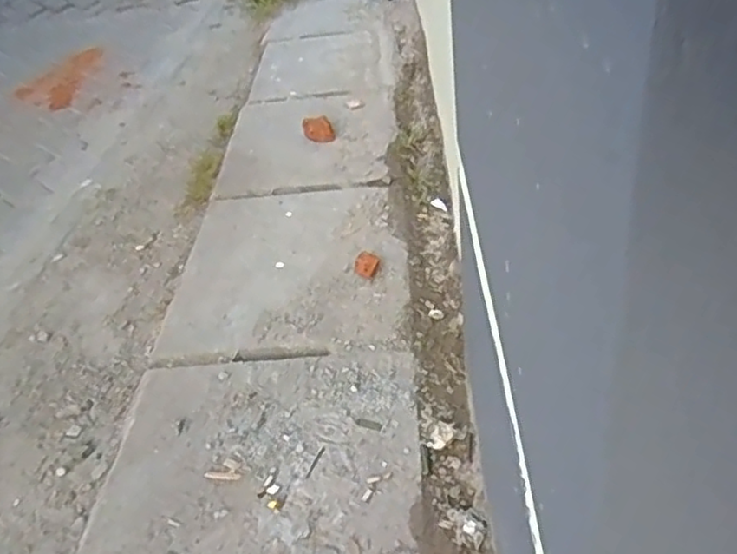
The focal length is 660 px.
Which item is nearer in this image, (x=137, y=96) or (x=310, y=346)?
(x=310, y=346)

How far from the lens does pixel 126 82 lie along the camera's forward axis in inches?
95.27

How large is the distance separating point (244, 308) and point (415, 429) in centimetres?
46.1

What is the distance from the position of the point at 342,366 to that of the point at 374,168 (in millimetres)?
696

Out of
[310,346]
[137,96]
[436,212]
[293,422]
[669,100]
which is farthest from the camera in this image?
[137,96]

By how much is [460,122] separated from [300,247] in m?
0.703

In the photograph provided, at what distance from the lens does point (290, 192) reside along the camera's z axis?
1652mm

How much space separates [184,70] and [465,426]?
192.1 centimetres

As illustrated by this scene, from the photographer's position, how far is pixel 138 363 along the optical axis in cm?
126.5

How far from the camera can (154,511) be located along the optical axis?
3.179ft

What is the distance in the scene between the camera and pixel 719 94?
0.162m

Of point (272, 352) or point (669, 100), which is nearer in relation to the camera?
point (669, 100)

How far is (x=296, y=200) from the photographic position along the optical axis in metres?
1.623

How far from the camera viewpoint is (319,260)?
142.7cm

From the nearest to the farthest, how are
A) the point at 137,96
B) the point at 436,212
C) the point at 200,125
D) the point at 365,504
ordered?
the point at 365,504, the point at 436,212, the point at 200,125, the point at 137,96

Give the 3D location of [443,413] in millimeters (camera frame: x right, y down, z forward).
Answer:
(122, 222, 1077)

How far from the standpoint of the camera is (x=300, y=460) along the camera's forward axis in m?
1.027

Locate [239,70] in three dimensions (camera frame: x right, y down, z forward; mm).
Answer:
(-463, -741, 2382)

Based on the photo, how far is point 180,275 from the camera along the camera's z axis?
146.0 centimetres

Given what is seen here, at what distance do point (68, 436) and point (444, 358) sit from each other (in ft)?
2.168

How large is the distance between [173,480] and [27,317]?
631mm

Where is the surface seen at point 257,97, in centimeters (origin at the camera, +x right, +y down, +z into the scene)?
(-35.3, -57.2, 211.8)

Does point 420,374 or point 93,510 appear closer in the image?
point 93,510
